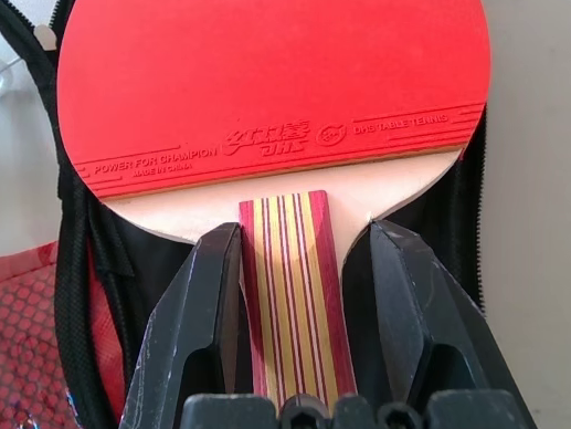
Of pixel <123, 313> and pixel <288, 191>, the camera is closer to pixel <288, 191>.
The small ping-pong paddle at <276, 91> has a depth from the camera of 147 millimetres.
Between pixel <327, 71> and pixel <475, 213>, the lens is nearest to pixel <327, 71>.
